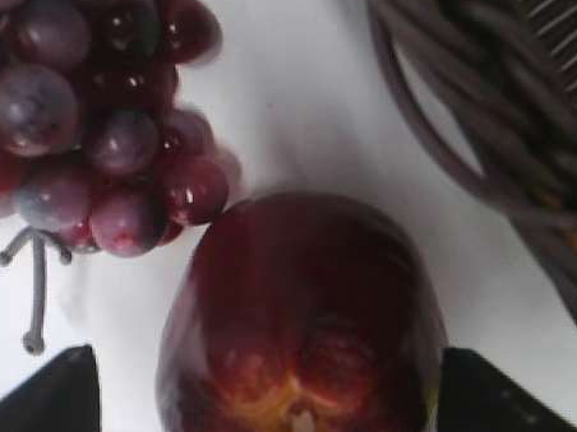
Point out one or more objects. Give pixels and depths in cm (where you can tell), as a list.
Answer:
- apple [300,353]: 10.8 cm
- grapes [40,93]

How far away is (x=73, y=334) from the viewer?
7.48 inches

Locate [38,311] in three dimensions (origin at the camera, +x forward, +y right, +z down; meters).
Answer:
(0.186, -0.075, 0.029)

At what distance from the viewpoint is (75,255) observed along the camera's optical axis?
185 millimetres

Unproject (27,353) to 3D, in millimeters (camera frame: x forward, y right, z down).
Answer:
(191, -81, 43)

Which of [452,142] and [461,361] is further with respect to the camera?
[452,142]

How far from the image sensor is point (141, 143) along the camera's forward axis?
0.449 feet

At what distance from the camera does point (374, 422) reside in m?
0.107

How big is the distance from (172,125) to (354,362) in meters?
0.068

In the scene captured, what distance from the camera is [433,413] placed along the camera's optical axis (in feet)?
0.387

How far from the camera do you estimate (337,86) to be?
0.178 m

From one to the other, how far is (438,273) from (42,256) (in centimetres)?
11.7

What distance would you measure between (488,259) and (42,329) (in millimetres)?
136

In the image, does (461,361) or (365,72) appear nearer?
(461,361)

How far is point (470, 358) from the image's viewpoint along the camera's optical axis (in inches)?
4.40

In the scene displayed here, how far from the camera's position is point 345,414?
0.107 metres
